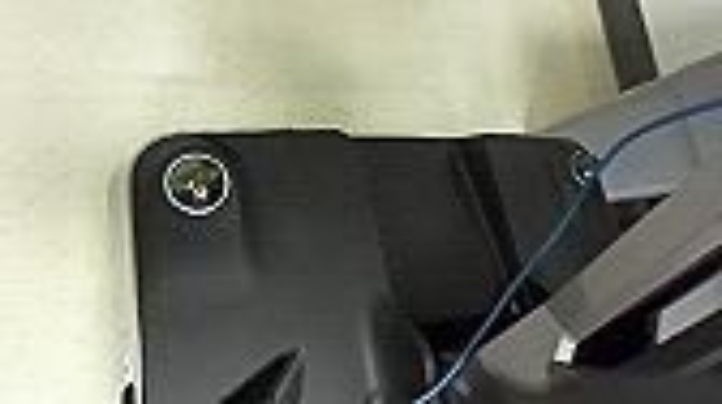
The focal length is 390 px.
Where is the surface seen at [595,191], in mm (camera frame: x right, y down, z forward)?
(357, -16, 594)

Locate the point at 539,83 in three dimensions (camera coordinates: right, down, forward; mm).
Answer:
(497, -330, 1086)

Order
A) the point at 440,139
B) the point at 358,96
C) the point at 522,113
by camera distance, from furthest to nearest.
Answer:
the point at 522,113 > the point at 358,96 > the point at 440,139

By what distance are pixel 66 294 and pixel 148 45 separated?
40.8 centimetres

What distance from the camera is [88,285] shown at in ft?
1.822

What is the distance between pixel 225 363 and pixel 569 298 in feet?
0.912

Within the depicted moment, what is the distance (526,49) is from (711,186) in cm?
99.7

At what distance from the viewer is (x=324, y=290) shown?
1.219 feet

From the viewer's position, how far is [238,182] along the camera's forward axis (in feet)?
1.211

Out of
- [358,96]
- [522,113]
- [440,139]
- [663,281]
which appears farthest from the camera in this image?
[522,113]

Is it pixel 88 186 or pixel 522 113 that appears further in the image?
pixel 522 113

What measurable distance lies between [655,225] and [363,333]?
0.813ft

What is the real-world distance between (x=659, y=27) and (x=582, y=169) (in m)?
0.925

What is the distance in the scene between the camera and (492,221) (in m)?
0.521

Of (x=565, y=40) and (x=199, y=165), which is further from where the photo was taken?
(x=565, y=40)

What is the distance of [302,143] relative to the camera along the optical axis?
0.405 meters

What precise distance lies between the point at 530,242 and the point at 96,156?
63.7 cm

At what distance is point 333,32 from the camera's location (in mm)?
811

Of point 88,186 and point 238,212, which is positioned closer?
point 238,212

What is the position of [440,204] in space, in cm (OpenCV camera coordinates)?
(10.5, 0.3, 51.4)

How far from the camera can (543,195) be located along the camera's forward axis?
1.799ft

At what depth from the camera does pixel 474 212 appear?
1.743 ft

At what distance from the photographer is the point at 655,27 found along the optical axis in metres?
1.167
